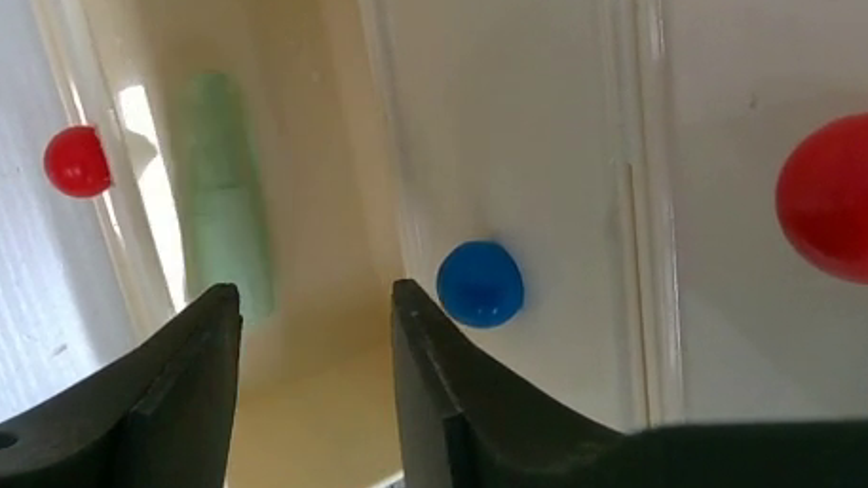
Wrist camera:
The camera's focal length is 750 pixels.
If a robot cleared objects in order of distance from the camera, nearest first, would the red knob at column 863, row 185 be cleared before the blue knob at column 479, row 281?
yes
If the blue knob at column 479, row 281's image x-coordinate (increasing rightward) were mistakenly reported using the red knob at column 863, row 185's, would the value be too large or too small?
too large
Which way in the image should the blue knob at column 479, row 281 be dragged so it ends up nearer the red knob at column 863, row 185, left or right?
right
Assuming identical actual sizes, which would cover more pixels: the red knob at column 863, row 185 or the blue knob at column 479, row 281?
the red knob
